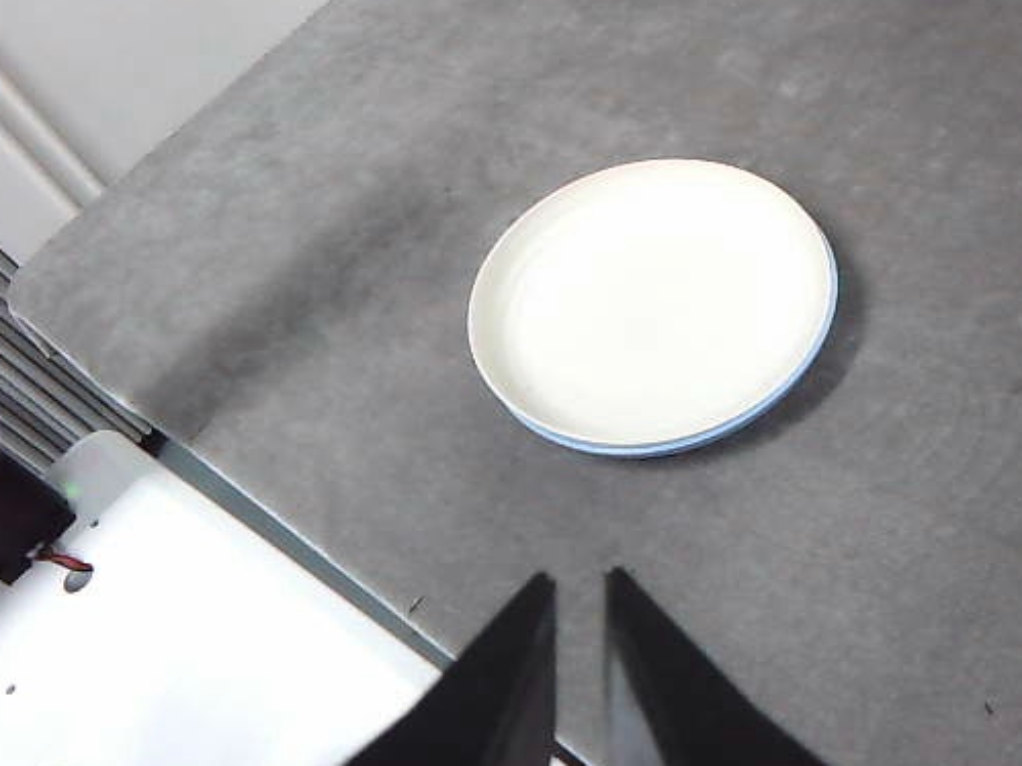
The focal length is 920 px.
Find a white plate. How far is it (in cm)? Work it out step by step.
Pixel: (650, 302)
Opposite edges: (529, 428), (773, 185)
Span in pixels = √((773 - 529)² + (428 - 185)²) = 344 px
Physical span ≈ 19.6 cm
Depth = focal length × physical span / span in pixels = 920 × 19.6 / 344 = 52.4 cm
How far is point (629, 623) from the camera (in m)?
0.10
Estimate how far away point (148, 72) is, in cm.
142.9
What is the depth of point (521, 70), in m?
0.73
